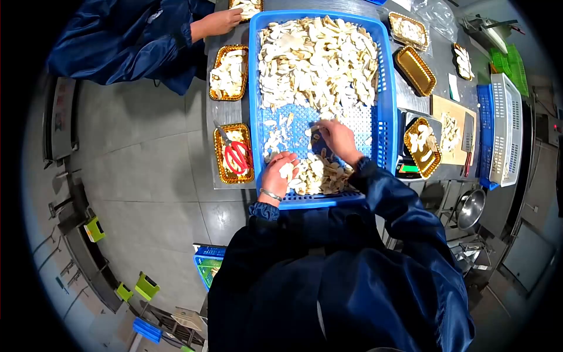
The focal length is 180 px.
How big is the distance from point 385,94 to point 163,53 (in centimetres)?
63.3

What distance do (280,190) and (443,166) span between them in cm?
70.7

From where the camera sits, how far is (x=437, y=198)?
1391 mm

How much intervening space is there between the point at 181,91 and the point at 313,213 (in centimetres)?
64.0

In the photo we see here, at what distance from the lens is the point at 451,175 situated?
2.067ft

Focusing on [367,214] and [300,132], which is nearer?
[367,214]

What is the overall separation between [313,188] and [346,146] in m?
0.181

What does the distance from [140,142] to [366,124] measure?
70.80 inches

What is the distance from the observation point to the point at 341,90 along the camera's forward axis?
0.488 meters

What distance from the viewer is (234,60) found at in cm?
45.8

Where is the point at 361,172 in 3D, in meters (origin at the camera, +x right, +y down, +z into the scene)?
(0.153, -0.007, 0.395)

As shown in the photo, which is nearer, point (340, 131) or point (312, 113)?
point (340, 131)

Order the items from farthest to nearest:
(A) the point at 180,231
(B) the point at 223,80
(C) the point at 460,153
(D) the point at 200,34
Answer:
1. (A) the point at 180,231
2. (C) the point at 460,153
3. (B) the point at 223,80
4. (D) the point at 200,34

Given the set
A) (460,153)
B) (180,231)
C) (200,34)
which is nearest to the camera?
(200,34)

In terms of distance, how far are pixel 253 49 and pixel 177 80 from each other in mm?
345

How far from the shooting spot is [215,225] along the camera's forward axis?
4.541ft

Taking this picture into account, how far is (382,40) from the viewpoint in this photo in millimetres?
393

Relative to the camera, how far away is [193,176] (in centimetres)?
130.7

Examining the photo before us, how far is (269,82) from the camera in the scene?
450 mm

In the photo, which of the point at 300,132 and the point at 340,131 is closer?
the point at 340,131

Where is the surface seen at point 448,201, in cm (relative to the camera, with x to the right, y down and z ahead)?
(164.7, 27.3, 139.7)

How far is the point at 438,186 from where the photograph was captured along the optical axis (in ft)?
4.528

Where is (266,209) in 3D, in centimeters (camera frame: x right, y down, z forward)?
(-6.3, 7.4, 39.4)
